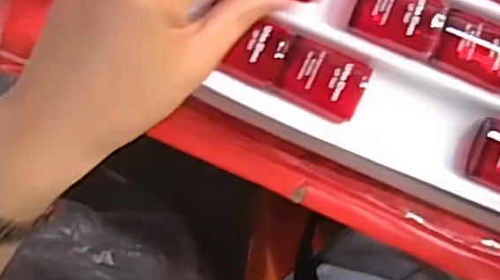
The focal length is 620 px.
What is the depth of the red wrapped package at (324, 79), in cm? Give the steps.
Edges: (285, 63), (362, 96)
True size ≈ 3.9 cm
Size in the image = sqrt((362 - 285)^2 + (96 - 63)^2) = 84 px
Distance = focal length * true size / size in the image = 620 * 3.9 / 84 = 28.8 cm
